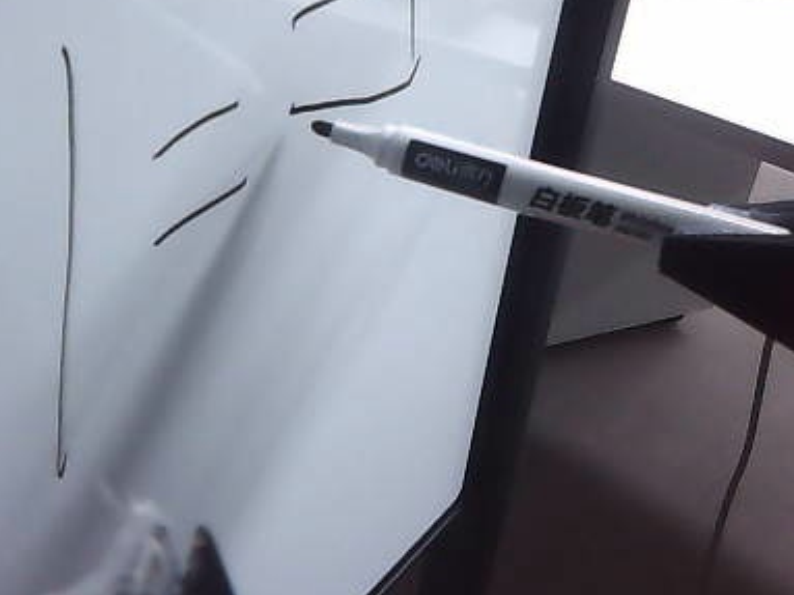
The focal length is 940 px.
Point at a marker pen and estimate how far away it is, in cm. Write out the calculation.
Pixel: (535, 189)
Edge pixels: (316, 131), (707, 233)
Size in pixels = sqrt((707 - 316)^2 + (233 - 131)^2) = 404 px
Real size: about 11.3 cm
Distance from the camera = focal length * real size / size in pixels = 940 * 11.3 / 404 = 26.3 cm
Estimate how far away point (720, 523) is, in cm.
137.1
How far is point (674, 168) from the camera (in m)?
1.55
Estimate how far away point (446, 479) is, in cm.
54.5
